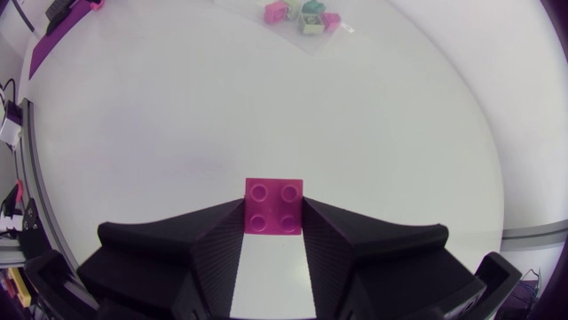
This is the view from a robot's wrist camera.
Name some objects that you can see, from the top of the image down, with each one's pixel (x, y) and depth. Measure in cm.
1. light green toy brick: [295, 7]; 27.4 cm
2. light green toy brick: [309, 23]; 28.3 cm
3. clear plastic bag: [311, 25]; 28.0 cm

